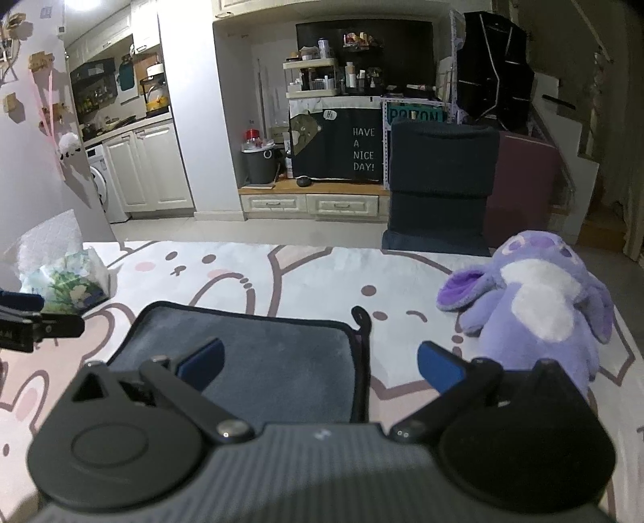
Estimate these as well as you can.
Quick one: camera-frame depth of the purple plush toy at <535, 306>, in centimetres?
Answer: about 24.1 centimetres
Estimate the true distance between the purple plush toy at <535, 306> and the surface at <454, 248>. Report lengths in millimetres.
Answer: about 783 millimetres
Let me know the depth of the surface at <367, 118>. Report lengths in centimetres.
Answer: about 163.8 centimetres
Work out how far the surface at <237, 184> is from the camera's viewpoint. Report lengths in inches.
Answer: about 79.5 inches
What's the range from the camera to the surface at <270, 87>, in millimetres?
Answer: about 1930 millimetres
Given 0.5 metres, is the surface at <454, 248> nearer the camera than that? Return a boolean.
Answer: false
